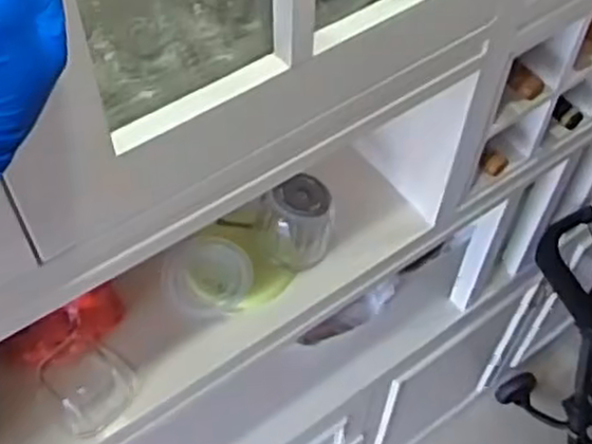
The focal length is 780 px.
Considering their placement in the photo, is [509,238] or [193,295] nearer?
[193,295]

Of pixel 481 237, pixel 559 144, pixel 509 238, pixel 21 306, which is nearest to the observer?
pixel 21 306

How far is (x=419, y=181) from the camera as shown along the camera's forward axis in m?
0.97

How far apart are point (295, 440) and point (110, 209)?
0.85 m

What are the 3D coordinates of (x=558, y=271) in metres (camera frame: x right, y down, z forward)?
(0.465, 0.087, 1.380)

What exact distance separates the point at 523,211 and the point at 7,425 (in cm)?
88.8

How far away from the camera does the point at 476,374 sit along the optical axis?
7.064 ft

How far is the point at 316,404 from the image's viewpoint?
135.9 centimetres

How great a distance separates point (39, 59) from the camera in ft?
1.19

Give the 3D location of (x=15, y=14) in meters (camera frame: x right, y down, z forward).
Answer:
(-0.123, -0.091, 0.344)

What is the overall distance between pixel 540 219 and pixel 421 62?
28.23 inches

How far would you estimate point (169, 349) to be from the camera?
0.93 m

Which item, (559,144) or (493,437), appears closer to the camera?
(559,144)

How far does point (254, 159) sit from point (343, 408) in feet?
2.63

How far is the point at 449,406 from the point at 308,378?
93.6 centimetres

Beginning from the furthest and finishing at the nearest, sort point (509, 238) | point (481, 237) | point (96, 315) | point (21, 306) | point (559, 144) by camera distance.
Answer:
point (509, 238)
point (481, 237)
point (559, 144)
point (96, 315)
point (21, 306)

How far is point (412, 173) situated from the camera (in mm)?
973

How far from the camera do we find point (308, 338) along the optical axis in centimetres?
135.9

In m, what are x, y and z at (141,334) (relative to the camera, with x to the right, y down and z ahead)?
(-0.183, 0.133, 0.924)

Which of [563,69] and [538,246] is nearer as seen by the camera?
[563,69]

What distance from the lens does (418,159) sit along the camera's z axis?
3.108 feet

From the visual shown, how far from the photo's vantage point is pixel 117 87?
0.63m

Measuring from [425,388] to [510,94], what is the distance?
4.696ft
